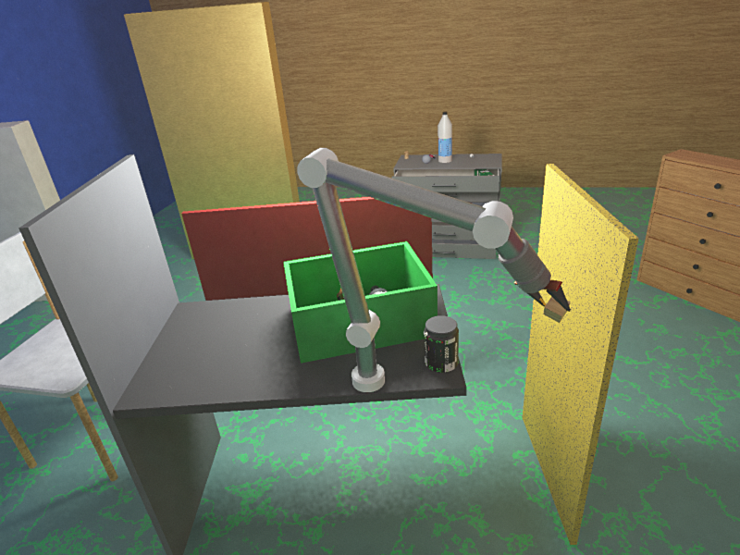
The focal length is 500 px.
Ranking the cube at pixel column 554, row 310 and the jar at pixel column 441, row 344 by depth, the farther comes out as the jar.
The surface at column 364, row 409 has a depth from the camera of 2.15 m.
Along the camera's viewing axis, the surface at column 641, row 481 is 1.74 m out.
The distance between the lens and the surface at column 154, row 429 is 1.51 m.
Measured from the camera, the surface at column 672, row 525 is 1.60 m away.
